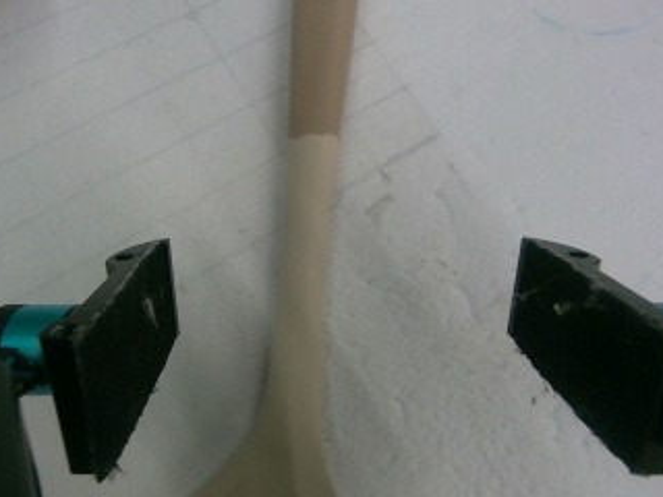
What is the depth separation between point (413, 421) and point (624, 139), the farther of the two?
Looks like 3.3 cm.

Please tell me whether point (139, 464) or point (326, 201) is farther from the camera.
Point (326, 201).

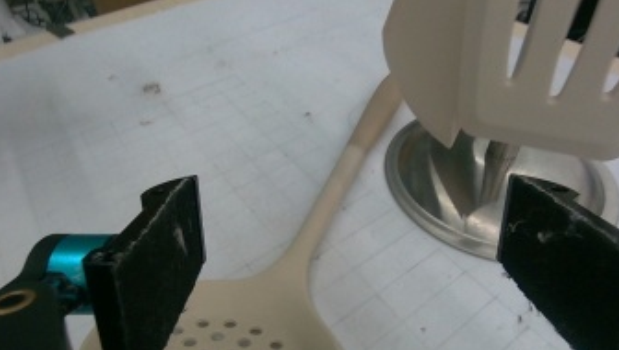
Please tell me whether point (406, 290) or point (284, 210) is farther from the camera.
Point (284, 210).

